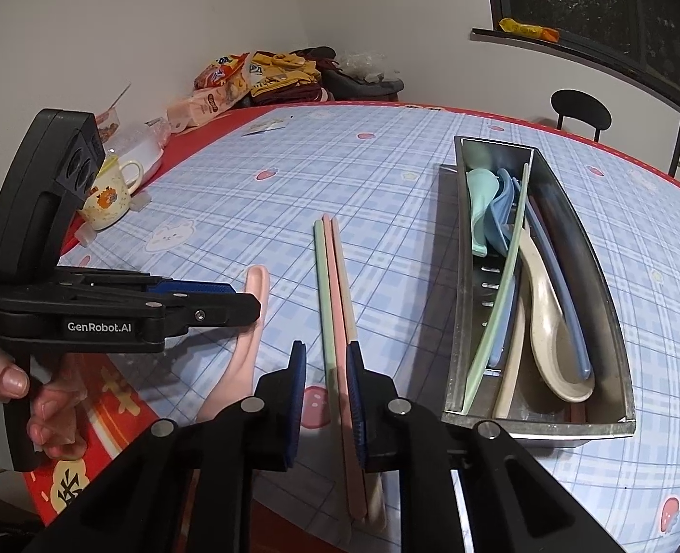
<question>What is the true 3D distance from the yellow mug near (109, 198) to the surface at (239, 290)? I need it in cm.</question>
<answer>29.1 cm</answer>
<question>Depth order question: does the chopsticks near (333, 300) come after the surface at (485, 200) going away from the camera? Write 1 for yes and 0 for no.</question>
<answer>0</answer>
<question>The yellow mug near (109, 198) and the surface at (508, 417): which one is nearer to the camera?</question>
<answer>the surface at (508, 417)</answer>
